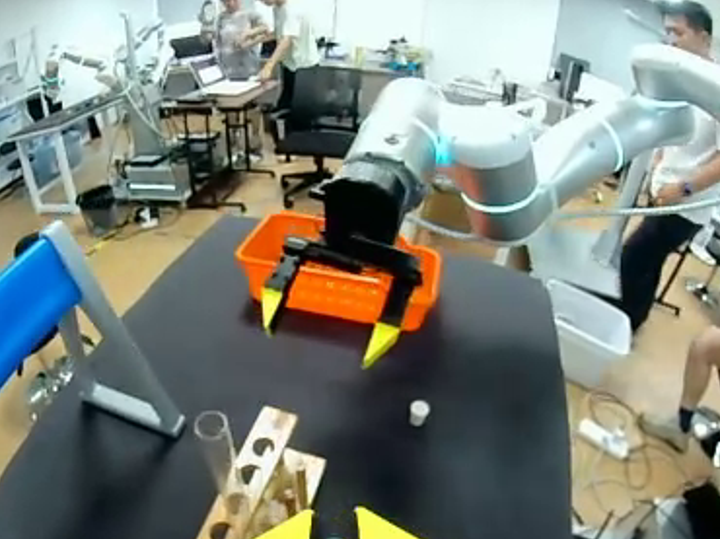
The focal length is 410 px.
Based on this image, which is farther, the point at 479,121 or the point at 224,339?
the point at 224,339

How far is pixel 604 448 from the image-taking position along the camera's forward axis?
4.212ft

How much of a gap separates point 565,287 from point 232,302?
5.002ft

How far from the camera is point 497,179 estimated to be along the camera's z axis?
44.5cm

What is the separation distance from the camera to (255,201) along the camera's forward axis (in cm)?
265.7

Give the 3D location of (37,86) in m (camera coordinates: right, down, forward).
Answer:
(-3.437, -2.325, 3.262)

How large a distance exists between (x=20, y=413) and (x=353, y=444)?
1.58 meters

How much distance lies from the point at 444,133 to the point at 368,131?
0.281 ft

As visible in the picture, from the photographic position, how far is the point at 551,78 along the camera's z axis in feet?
14.31

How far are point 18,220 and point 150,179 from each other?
1412 mm

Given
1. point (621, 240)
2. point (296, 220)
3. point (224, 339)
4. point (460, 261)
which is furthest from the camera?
point (621, 240)

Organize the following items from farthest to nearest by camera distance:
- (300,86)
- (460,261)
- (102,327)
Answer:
1. (300,86)
2. (460,261)
3. (102,327)

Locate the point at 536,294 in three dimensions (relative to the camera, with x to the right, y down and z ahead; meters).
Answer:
(0.332, 0.036, 0.733)

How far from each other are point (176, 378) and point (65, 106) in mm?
5228

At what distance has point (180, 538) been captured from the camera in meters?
0.32

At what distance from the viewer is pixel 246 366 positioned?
1.727 ft

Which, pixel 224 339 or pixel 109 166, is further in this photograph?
pixel 109 166

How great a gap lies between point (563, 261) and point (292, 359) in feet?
6.84

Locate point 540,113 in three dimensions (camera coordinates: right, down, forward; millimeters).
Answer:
(1016, -934, 2100)

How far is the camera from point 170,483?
1.224 ft

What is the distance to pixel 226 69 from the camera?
2.60 metres

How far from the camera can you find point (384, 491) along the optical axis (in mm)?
395

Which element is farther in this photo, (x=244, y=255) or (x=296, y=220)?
(x=296, y=220)
